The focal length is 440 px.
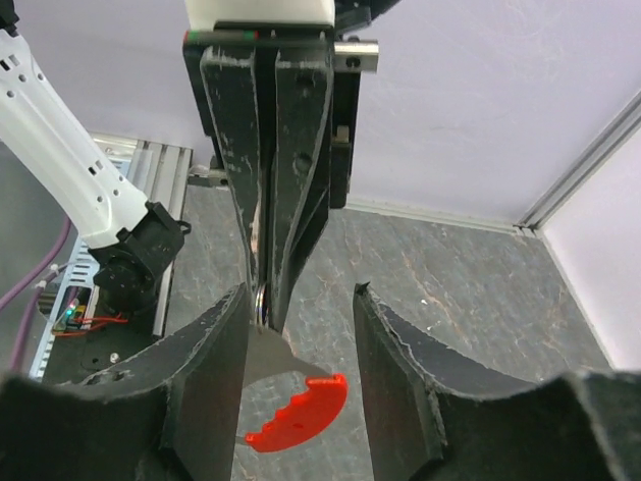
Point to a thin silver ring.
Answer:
[259,301]

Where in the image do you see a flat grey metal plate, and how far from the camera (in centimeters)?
(271,357), 20.7 centimeters

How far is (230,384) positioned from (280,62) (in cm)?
11.7

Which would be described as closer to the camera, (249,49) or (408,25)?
(249,49)

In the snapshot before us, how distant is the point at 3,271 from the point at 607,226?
942 millimetres

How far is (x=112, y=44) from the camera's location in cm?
60.8

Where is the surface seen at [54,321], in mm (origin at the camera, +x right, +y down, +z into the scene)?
(-309, 94, 497)

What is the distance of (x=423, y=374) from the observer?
7.5 centimetres

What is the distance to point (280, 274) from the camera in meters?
0.195

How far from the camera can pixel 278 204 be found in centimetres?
18.9

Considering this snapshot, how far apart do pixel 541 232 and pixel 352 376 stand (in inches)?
23.23

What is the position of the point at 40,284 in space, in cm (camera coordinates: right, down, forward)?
(-33.6, 5.3, 51.3)

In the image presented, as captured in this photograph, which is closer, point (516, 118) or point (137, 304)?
point (137, 304)

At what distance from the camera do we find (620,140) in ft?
2.581

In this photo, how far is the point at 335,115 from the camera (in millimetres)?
213

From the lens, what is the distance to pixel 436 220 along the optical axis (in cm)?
83.9

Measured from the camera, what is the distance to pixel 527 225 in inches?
37.48

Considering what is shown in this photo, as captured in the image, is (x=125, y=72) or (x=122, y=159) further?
(x=122, y=159)

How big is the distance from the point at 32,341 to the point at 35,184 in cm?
25.2
